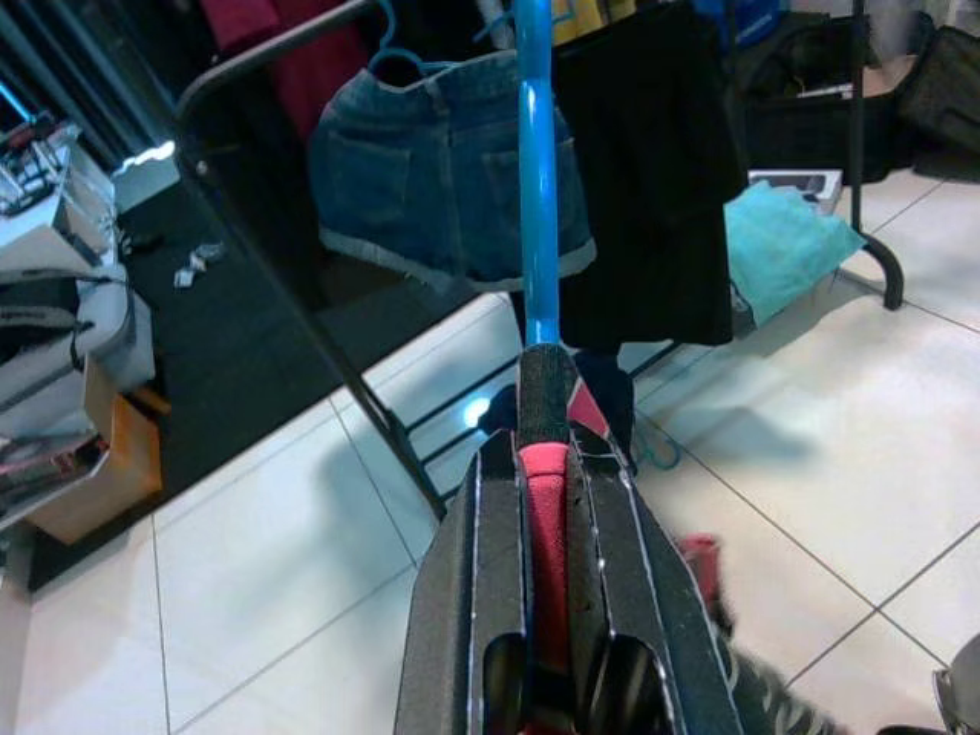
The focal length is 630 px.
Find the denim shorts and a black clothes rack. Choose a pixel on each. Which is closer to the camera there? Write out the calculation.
Denim shorts: at (414, 164), depth ≈ 81.7 cm
Black clothes rack: at (202, 176), depth ≈ 68.2 cm
Depths: 68.2 < 81.7
Closer: black clothes rack
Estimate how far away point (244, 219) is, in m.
0.712
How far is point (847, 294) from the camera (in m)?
1.299
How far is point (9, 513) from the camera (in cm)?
127.3
